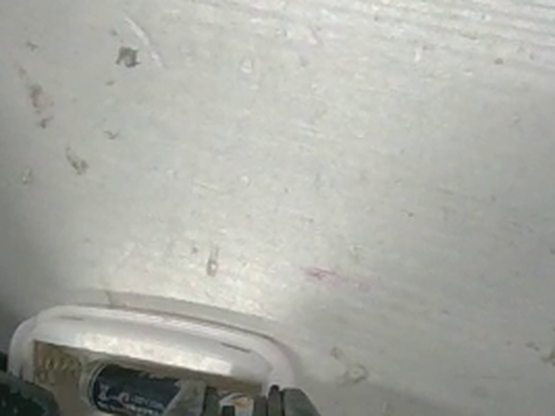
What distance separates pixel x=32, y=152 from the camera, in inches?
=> 7.0
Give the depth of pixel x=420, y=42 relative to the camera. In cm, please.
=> 15.6
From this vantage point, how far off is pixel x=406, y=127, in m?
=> 0.158
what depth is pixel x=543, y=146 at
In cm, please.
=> 15.2
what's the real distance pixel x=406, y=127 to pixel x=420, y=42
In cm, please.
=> 1.4
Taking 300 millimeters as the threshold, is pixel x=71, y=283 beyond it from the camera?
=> nope
